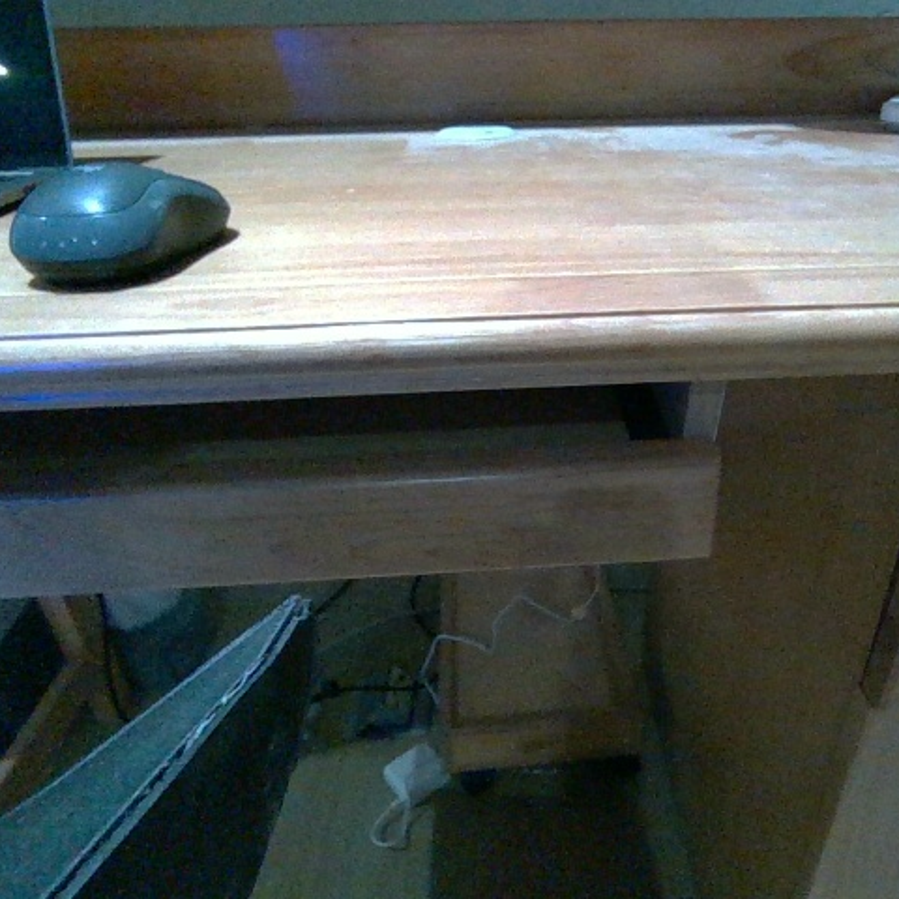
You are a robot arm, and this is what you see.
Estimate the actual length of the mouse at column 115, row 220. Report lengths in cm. approximately 8.5 cm
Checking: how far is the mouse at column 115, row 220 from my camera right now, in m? approximately 0.275 m
